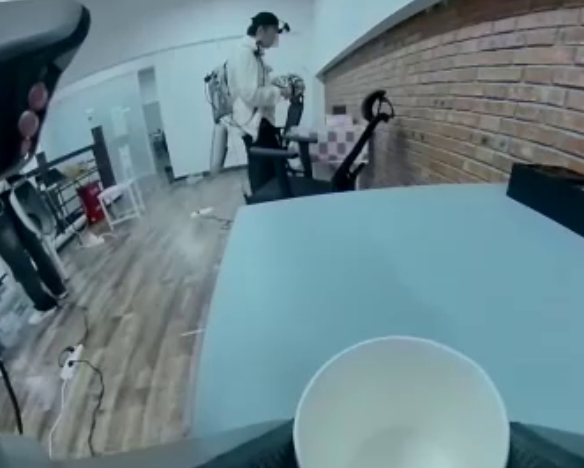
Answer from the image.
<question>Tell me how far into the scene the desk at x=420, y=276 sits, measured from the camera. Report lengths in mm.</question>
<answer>Around 281 mm.</answer>
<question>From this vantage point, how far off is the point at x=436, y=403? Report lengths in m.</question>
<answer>Around 0.067 m.</answer>
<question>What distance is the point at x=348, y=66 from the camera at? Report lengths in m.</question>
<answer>Around 2.650 m.</answer>
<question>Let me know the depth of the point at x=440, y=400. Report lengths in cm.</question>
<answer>Around 6.7 cm.</answer>
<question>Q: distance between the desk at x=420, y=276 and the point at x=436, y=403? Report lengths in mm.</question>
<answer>Around 236 mm.</answer>
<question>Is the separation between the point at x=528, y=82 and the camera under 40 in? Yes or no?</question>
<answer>Yes.</answer>
